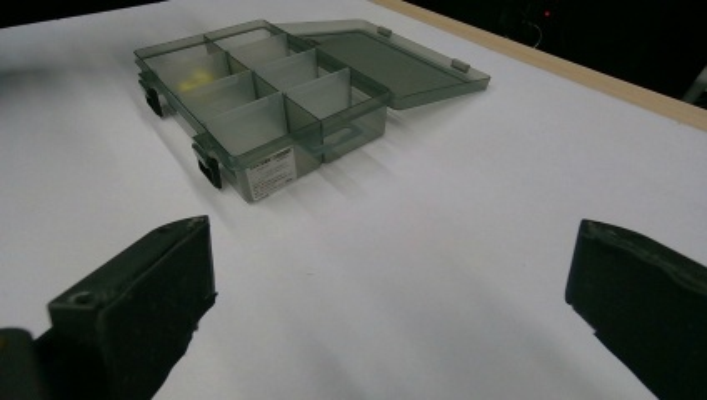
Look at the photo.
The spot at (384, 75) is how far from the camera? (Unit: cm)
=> 37.0 cm from the camera.
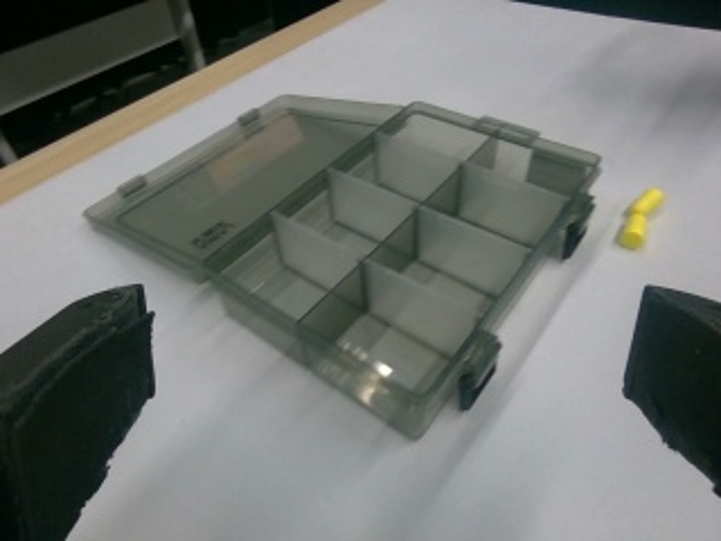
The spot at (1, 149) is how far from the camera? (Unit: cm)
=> 139.4 cm from the camera.
